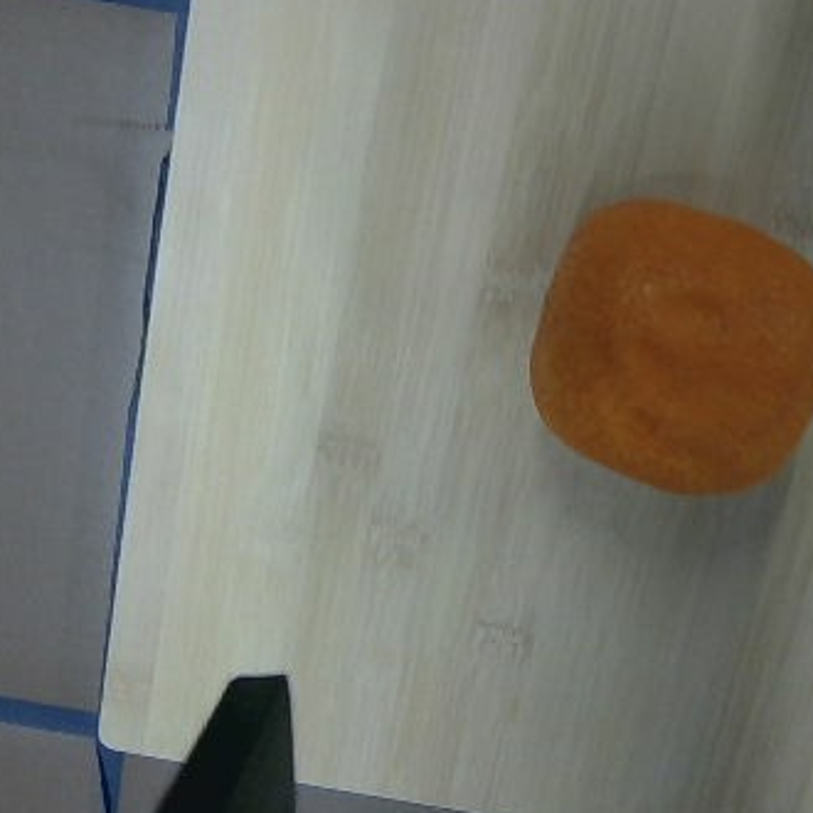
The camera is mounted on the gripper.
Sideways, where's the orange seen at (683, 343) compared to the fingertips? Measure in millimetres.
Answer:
19 millimetres right.
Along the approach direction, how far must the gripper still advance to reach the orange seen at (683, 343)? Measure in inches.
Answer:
4.2 inches.
